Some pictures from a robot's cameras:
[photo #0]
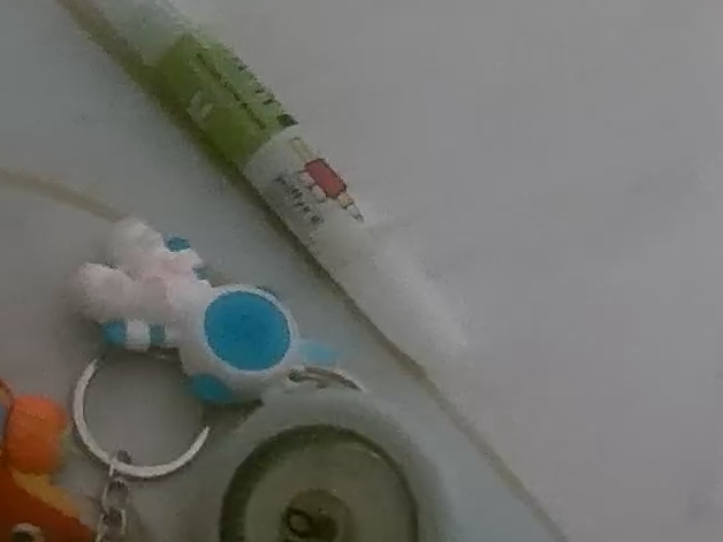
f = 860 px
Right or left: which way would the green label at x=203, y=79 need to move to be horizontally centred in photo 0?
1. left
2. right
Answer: 2
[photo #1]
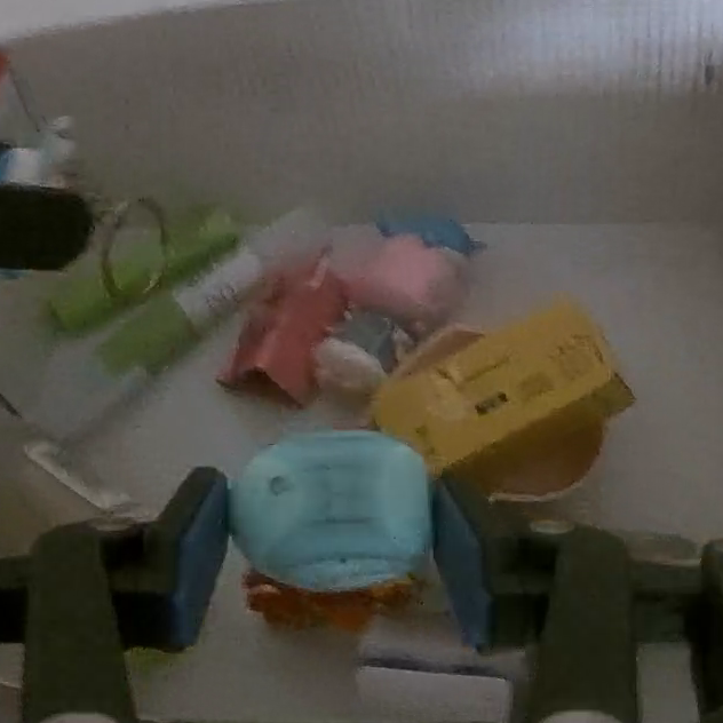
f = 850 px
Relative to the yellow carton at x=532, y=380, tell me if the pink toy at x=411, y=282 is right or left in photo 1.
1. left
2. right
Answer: 1
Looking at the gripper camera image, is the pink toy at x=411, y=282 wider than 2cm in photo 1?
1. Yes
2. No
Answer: 1
